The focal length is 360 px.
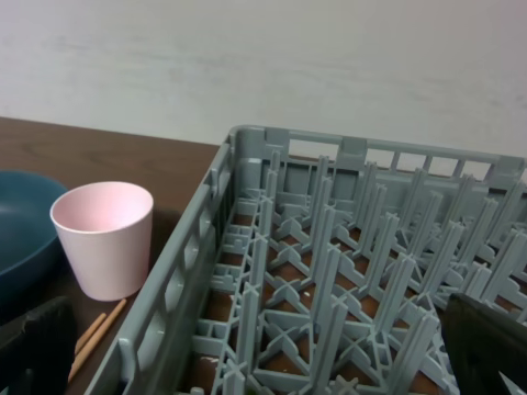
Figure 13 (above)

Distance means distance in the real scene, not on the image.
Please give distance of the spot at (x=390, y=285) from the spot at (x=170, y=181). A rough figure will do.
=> roughly 13 inches
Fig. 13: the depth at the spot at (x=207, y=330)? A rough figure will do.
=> 11 inches or so.
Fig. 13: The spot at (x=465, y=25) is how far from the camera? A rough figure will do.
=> The camera is 20 inches from the spot at (x=465, y=25).
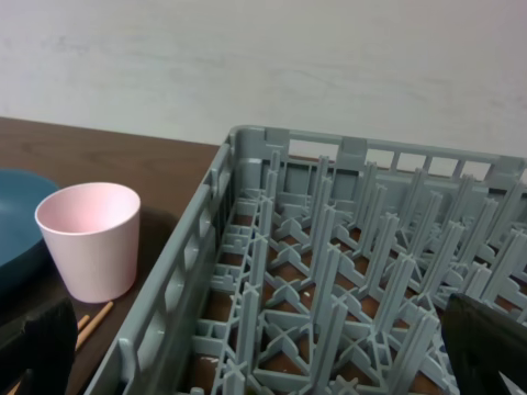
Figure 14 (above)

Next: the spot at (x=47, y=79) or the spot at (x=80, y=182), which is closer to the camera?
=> I'd say the spot at (x=80, y=182).
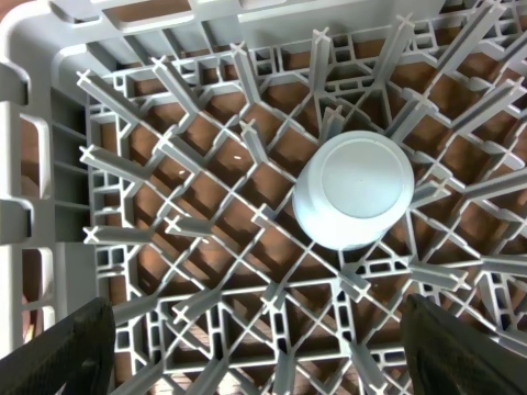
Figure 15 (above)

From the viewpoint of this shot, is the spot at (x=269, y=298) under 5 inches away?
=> Nope.
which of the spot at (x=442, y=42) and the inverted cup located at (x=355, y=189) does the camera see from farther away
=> The spot at (x=442, y=42) is further.
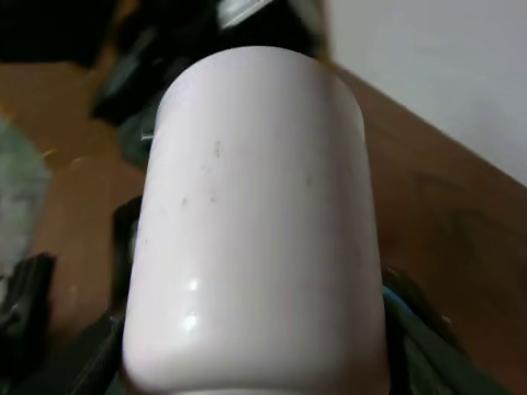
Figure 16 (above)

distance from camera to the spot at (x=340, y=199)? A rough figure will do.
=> Looks like 3 inches.
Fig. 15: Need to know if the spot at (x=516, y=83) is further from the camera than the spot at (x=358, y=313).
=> Nope.
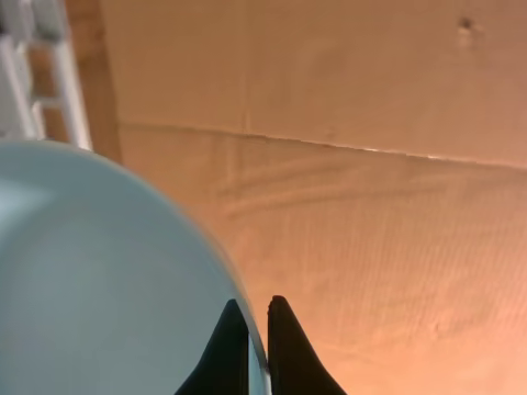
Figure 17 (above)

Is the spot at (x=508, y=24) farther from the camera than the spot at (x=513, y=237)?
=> Nope.
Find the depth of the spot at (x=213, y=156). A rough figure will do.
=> 16 inches, roughly.
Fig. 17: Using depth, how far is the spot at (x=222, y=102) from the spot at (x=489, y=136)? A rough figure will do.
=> I get 10 inches.
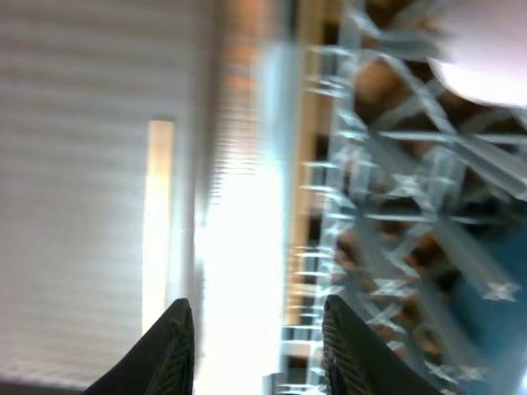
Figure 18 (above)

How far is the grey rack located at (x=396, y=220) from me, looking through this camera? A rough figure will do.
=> I'd estimate 9 inches.
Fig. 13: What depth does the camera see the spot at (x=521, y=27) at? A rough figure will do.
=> The spot at (x=521, y=27) sits about 19 inches away.
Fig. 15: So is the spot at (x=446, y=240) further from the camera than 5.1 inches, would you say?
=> Yep.
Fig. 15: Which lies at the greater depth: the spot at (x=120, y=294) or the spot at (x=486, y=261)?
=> Looks like the spot at (x=120, y=294).
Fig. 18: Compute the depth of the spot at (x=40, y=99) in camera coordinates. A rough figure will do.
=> About 9 inches.
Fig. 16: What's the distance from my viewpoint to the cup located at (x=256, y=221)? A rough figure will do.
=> It's roughly 3 inches from the lens.
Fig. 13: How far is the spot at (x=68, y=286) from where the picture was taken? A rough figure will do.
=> About 13 inches.
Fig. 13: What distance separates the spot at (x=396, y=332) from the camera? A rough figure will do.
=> It's about 11 inches away.
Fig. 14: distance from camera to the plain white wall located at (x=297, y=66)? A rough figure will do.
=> The depth is 22 inches.
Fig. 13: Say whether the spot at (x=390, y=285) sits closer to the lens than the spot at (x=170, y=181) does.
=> Yep.
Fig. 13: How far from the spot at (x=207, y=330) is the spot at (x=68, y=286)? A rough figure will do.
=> Looks like 6 inches.
